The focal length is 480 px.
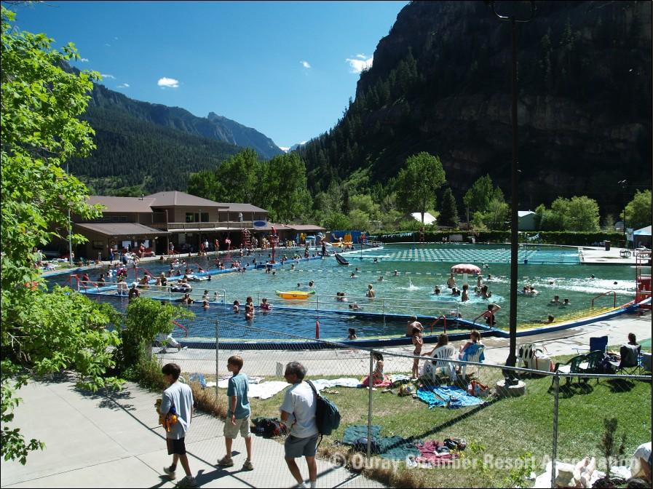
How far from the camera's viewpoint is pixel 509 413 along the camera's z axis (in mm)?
8719

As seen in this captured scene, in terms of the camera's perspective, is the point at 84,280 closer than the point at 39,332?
No

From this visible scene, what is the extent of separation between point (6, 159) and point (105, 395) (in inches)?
246

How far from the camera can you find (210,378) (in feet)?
38.0

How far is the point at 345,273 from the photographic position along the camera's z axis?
141ft

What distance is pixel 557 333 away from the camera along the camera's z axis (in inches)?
691

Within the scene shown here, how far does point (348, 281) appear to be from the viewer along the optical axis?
125ft

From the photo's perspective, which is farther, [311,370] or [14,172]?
[311,370]

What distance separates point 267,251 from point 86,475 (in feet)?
197

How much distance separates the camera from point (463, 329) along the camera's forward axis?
19781 mm

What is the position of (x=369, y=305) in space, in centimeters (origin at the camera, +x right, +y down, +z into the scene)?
(201, 288, 2250)

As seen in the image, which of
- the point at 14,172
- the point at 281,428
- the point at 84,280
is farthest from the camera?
the point at 84,280

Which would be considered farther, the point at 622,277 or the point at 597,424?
the point at 622,277

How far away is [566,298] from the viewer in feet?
90.6

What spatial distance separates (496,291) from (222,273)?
2261cm

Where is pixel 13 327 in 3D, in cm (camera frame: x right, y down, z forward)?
(-339, 89, 520)

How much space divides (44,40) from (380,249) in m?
66.6

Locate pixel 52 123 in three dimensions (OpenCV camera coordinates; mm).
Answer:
(-3536, -1562, 6188)

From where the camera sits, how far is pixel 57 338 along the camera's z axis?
5.41 m

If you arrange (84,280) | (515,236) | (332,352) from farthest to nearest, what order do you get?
(84,280) → (332,352) → (515,236)

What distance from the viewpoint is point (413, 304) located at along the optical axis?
27.0 meters

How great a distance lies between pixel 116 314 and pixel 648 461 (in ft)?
32.9

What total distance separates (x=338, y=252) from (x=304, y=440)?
59.2m
